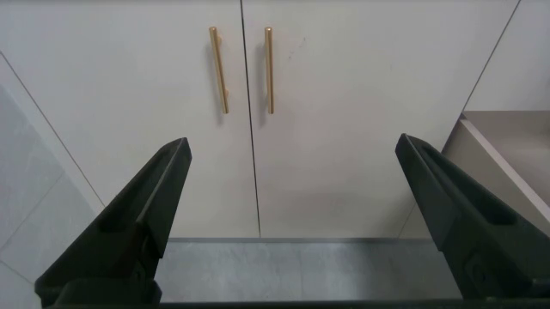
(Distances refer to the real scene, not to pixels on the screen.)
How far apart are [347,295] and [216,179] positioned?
47.9 cm

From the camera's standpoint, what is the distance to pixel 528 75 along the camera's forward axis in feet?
1.401

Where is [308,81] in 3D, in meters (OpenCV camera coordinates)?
(0.051, -0.119, 0.435)

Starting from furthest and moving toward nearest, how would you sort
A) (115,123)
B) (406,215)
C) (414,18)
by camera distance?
(406,215) > (115,123) > (414,18)

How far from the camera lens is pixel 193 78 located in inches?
17.21

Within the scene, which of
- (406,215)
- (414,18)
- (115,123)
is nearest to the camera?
(414,18)

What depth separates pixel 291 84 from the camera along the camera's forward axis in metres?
0.439

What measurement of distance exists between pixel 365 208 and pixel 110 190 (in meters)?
0.579

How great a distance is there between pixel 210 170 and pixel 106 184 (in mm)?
245

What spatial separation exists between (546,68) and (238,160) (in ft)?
1.707

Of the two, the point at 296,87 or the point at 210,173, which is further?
the point at 210,173

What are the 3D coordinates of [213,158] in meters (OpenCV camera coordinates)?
(-0.120, 0.002, 0.544)

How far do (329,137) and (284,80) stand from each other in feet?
0.457

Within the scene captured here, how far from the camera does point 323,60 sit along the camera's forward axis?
0.414 metres

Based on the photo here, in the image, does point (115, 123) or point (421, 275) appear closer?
point (115, 123)

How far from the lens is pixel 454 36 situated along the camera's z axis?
0.389 metres

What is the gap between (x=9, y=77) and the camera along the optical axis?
1.427ft

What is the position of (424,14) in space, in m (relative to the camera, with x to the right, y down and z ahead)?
(0.201, -0.192, 0.370)

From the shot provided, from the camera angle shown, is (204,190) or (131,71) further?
(204,190)

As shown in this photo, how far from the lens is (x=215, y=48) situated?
395 mm

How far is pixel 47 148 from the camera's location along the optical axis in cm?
53.7

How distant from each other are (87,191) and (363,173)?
602mm

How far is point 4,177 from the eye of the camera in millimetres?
458
